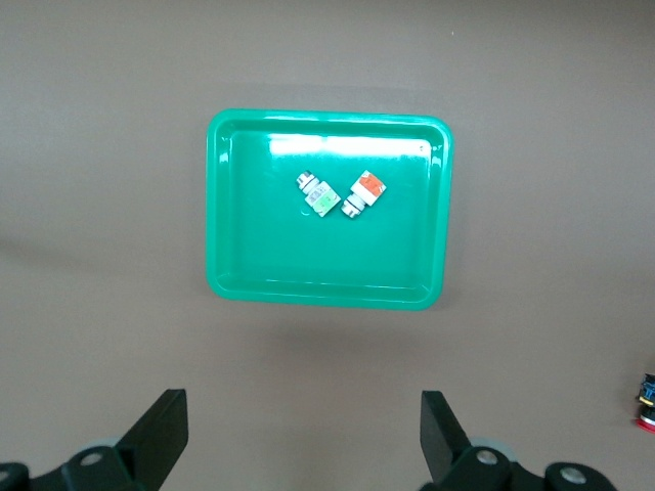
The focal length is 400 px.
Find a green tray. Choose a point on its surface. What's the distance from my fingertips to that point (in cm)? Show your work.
Where the fingertips would meet: pixel (305, 399), depth ≈ 16.4 cm
Green tray: pixel (230, 257), depth ≈ 58.4 cm
Forward = object depth - fingertip depth = 58.4 - 16.4 = 42.0 cm
Right of the fingertips ≈ -13.7 cm
Down from the fingertips ≈ -5.2 cm
Total distance = sqrt(forward^2 + right^2 + down^2) = sqrt(42.0^2 + (-13.7)^2 + (-5.2)^2) = 44.5 cm
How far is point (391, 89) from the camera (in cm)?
54.5
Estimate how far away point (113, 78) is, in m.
0.56
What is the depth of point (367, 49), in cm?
54.0
